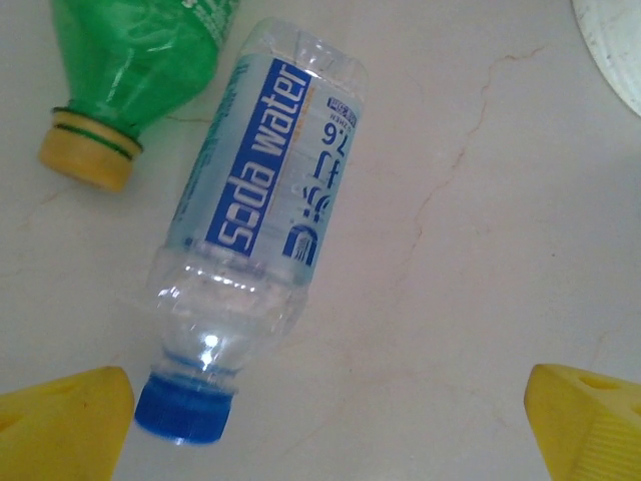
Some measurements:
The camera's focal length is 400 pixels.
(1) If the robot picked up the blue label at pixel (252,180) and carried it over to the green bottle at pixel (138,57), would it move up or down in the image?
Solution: Up
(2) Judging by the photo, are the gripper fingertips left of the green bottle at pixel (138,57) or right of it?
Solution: Right
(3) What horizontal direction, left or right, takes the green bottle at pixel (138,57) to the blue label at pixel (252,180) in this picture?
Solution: Right
